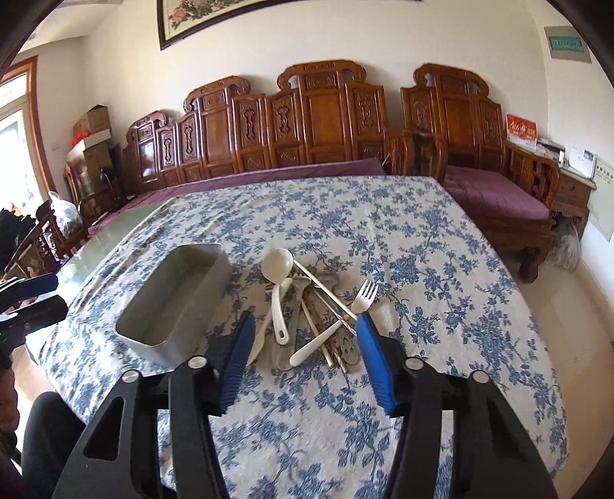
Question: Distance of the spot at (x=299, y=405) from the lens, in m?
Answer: ~0.209 metres

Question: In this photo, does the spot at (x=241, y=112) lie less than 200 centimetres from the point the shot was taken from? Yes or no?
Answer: Yes

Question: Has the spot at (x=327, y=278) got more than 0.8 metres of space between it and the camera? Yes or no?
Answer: No

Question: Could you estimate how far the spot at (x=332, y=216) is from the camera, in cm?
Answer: ~51.8 centimetres

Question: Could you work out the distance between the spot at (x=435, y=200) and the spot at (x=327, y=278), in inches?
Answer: ~15.6 inches

